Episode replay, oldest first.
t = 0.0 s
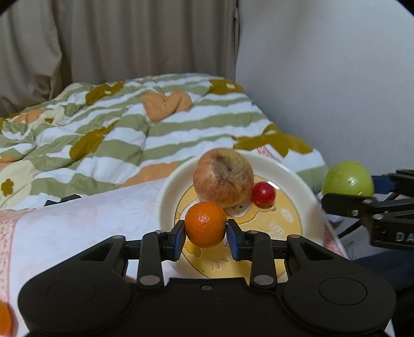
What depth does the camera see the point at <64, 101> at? 76.0 cm
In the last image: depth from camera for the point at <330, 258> 7.2 cm
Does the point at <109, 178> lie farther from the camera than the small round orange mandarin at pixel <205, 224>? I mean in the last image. Yes
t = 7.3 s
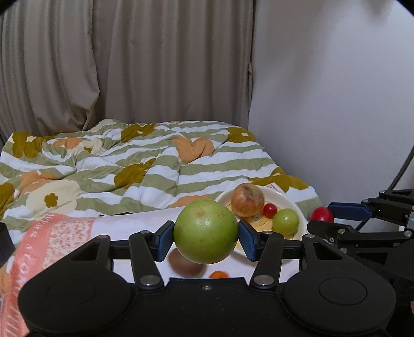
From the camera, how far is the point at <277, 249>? 8.6 cm
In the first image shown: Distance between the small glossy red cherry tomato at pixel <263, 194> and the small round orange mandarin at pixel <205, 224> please 12.6 cm
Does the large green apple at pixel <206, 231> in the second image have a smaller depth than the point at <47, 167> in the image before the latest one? Yes
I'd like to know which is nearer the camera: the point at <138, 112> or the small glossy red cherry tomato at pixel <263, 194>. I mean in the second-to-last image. The small glossy red cherry tomato at pixel <263, 194>
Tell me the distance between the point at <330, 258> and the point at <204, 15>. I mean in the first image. 135.3 cm
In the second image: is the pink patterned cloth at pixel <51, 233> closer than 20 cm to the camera No
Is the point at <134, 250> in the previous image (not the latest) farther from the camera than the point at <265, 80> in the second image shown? No
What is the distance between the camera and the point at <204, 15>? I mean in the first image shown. 88.6 cm
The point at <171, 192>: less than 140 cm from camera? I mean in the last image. Yes
